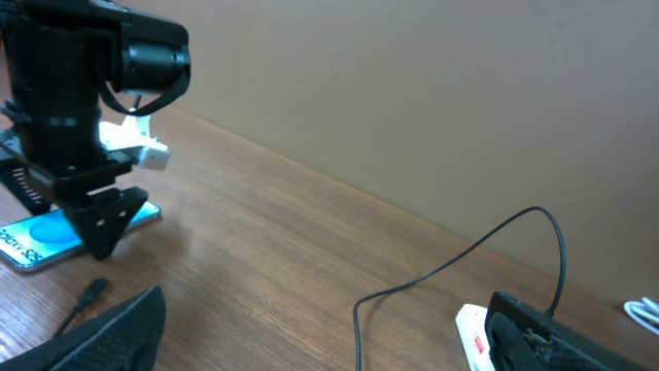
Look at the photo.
### In this image, is the phone less than 21 centimetres from the tips of the fingers?
no

